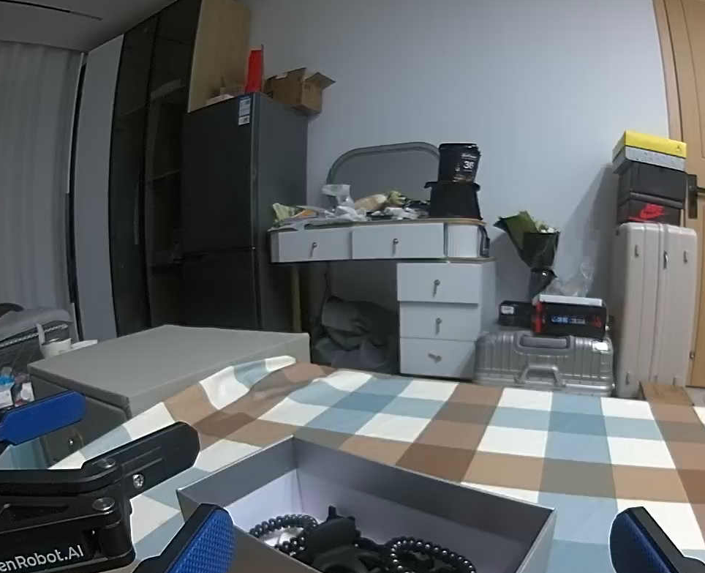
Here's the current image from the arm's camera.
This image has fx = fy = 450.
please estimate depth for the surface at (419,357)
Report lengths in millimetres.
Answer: The camera is 1819 millimetres from the surface at (419,357).
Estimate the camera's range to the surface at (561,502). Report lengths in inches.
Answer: That's 11.1 inches.
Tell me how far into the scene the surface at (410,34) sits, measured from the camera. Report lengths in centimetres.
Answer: About 217.1 centimetres from the camera.
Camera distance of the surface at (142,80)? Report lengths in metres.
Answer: 2.476 metres or so.
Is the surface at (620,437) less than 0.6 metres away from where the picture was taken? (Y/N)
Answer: Y
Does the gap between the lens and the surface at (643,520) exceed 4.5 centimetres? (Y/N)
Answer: Y
